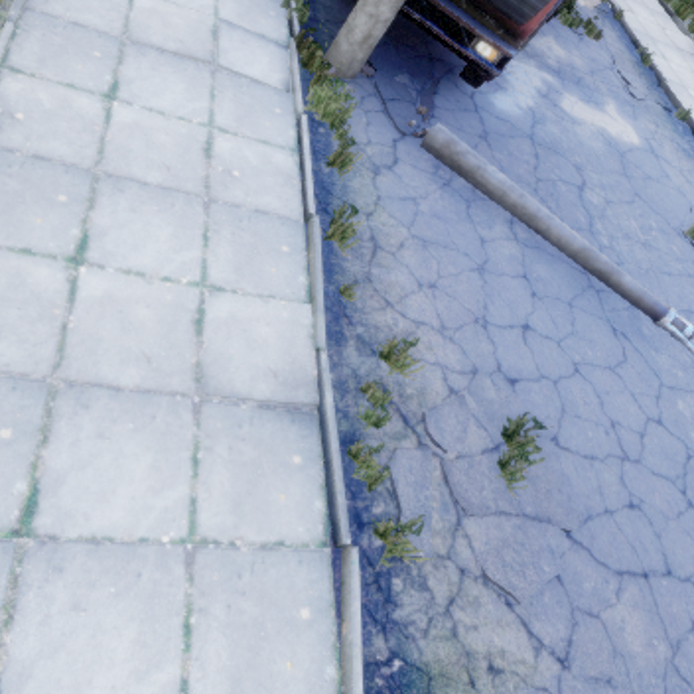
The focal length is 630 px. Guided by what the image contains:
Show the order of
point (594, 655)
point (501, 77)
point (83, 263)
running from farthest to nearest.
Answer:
1. point (501, 77)
2. point (594, 655)
3. point (83, 263)

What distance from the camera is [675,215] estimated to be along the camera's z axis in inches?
398

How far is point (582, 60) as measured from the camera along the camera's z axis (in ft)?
39.2

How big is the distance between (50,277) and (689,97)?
1429cm

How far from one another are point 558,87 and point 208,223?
26.2ft

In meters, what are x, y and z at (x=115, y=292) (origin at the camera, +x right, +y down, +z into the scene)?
(-1.81, -0.44, 4.82)

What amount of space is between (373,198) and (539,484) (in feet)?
10.7

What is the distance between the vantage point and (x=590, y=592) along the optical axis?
5.66 meters

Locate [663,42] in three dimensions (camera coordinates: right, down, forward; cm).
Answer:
(794, -768, 1512)

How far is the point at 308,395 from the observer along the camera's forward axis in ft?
16.9

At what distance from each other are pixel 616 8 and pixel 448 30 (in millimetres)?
9959

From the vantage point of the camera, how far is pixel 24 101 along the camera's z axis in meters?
5.23

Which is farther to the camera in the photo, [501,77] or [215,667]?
[501,77]

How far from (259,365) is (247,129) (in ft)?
9.27

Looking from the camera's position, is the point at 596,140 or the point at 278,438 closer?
the point at 278,438

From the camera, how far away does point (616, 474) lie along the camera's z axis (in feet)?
21.3

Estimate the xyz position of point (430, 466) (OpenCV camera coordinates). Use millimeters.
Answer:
(675, 925, 5489)

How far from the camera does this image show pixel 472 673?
4837 mm

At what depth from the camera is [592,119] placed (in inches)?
420

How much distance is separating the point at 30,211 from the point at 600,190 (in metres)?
7.94

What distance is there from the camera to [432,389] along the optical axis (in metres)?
5.91

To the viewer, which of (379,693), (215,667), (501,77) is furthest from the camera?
(501,77)

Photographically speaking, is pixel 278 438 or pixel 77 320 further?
pixel 278 438
